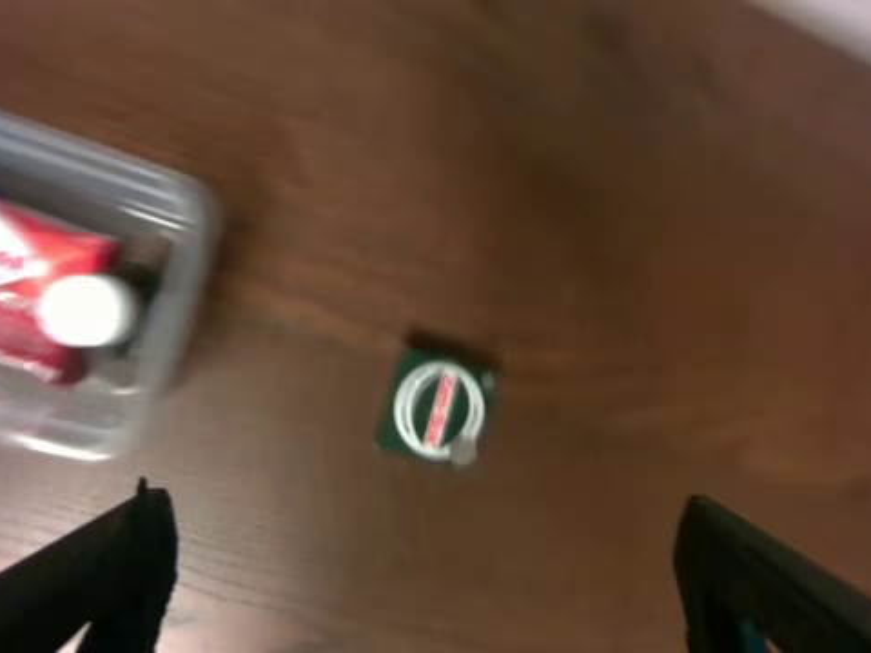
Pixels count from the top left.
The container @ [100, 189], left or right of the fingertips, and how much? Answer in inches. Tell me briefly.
7.6 in to the left, approximately.

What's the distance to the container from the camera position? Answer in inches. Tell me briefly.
I'd say 13.5 in.

